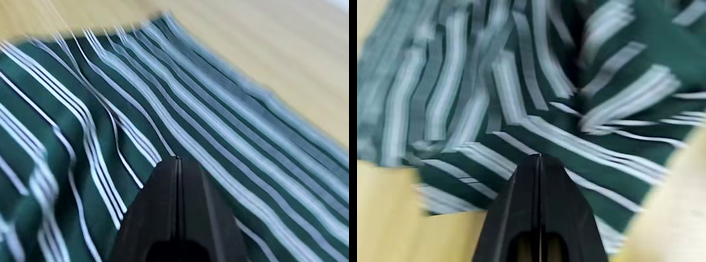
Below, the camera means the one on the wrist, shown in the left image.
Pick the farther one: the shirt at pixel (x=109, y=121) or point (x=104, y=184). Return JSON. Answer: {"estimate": "shirt at pixel (x=109, y=121)"}
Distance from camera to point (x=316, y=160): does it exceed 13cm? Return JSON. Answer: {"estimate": true}
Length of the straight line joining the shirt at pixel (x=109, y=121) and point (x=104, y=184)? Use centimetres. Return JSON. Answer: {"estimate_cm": 5.3}
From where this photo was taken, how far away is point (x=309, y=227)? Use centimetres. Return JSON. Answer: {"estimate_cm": 12.7}
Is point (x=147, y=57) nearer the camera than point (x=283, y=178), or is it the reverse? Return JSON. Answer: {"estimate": "point (x=283, y=178)"}
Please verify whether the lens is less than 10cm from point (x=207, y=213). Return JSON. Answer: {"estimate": true}
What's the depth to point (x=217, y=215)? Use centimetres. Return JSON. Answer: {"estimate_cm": 5.9}
